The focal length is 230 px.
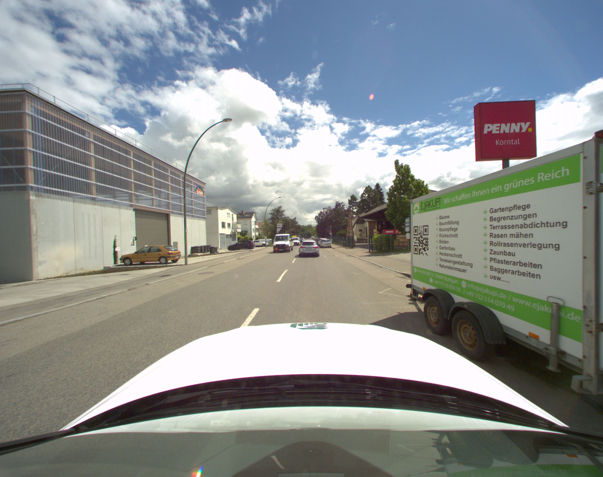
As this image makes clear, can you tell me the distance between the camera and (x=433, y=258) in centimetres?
398

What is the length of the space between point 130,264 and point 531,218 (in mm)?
20766

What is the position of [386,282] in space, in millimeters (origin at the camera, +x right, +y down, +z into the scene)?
(2804, 1544, 7842)

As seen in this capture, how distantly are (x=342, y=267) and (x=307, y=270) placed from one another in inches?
85.3

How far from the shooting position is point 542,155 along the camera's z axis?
6.97ft

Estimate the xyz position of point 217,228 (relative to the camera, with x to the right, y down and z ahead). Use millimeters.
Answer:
(-20012, -2011, 50996)

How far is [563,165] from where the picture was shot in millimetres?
1987

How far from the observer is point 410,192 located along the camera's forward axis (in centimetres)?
2011

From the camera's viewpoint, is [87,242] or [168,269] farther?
[87,242]

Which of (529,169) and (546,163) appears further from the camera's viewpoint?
(529,169)

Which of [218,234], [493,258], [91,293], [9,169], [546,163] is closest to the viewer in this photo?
[546,163]

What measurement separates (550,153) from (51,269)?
2514cm

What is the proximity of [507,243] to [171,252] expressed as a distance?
18876 millimetres

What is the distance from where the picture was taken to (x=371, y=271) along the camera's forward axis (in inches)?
413

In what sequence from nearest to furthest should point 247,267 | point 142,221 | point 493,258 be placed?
point 493,258 → point 247,267 → point 142,221

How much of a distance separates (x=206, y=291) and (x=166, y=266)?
34.6 ft

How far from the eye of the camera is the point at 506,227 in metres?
2.54

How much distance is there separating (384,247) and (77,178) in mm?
26289

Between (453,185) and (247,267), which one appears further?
(247,267)

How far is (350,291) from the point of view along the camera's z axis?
6.61 meters

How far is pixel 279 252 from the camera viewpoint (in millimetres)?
27753

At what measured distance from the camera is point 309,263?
14.5 metres

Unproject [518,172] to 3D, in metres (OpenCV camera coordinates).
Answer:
(2.25, -0.68, 2.39)
